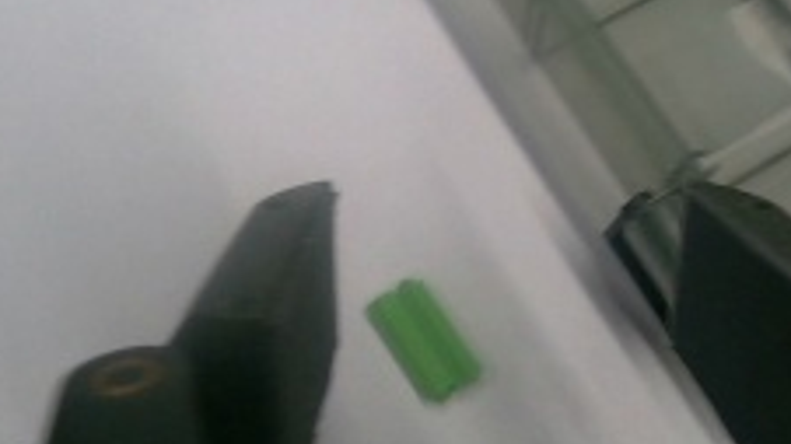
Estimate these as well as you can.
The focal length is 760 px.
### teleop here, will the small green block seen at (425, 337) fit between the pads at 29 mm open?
yep

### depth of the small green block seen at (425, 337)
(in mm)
160

